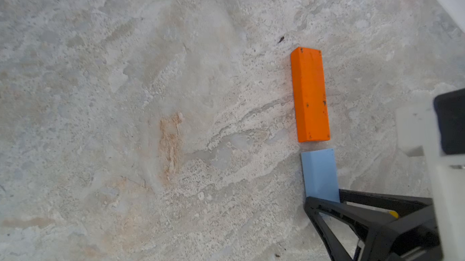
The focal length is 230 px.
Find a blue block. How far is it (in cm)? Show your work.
Location: (320, 174)
Opposite edges: (304, 178), (337, 175)
Span in the image = sqrt((337 - 304)**2 + (178 - 175)**2) = 33 px
Actual span ~ 3.4 cm
Distance from the camera = focal length * actual span / span in the image = 230 * 3.4 / 33 = 23.7 cm
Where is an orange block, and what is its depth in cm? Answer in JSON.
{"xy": [310, 95], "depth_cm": 22.2}
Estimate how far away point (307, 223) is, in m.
0.223
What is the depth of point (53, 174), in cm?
15.9
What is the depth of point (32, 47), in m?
0.162
